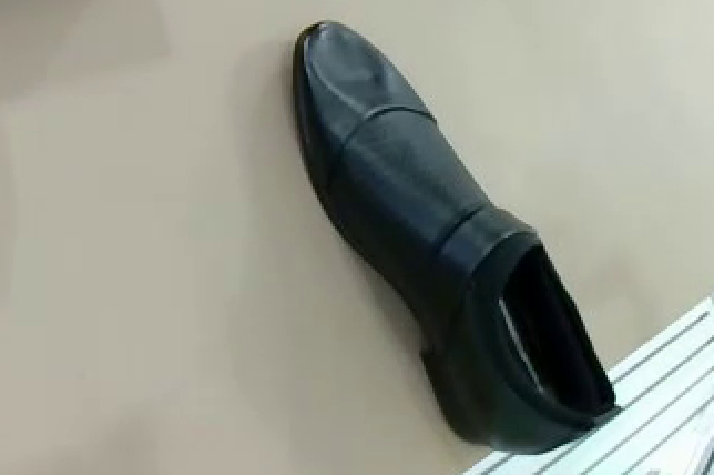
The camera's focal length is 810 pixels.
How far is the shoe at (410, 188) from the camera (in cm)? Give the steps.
Real size ≈ 26.9 cm
Endpoints: (315, 24), (560, 444)
Size in the image = √((560 - 315)² + (444 - 24)²) = 486 px
Distance from the camera = focal length × real size / size in the image = 810 × 26.9 / 486 = 44.8 cm
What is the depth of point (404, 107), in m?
0.44
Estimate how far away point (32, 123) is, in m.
0.38
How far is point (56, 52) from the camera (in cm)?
38.3
